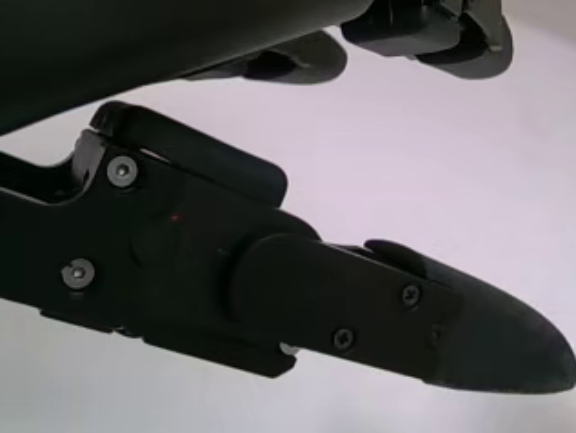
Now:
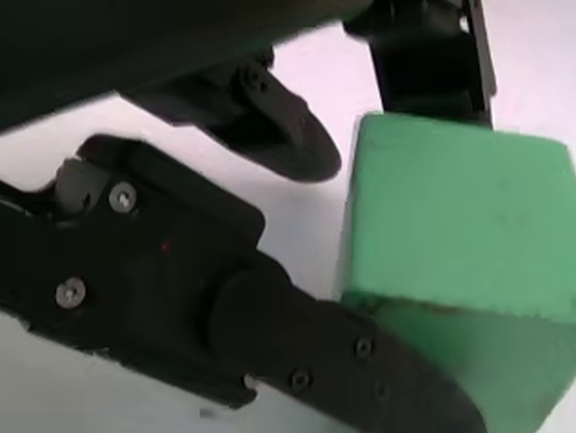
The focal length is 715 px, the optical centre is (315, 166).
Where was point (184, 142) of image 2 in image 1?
hidden
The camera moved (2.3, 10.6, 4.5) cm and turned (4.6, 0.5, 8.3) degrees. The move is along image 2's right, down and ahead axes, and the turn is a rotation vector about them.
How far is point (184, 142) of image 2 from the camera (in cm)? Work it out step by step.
In image 1: hidden, so can't triangulate
Depth ~ 25.8 cm
